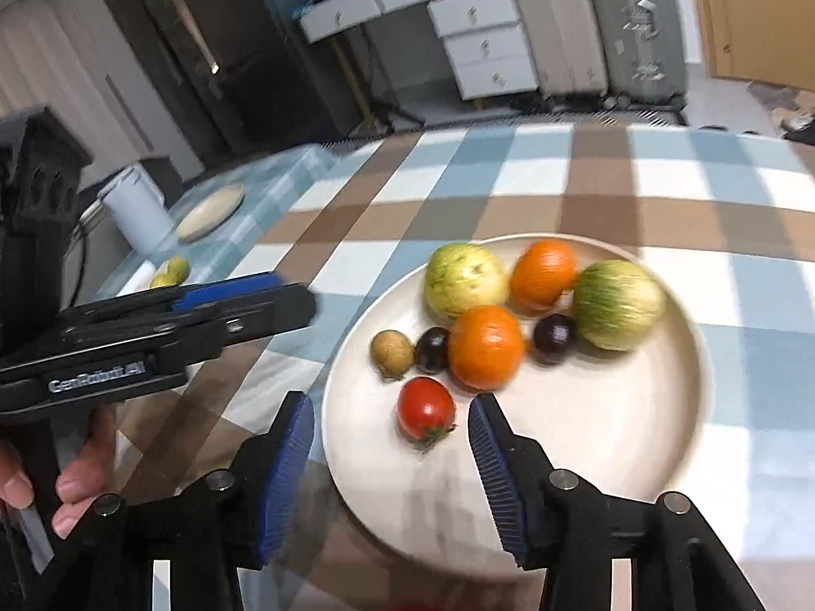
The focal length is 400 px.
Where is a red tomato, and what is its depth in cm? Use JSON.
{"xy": [424, 403], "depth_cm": 18.5}
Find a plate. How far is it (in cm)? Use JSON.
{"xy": [215, 207], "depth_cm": 85.4}
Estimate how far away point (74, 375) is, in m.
0.09
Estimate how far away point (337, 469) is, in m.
0.18
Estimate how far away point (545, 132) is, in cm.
38.5
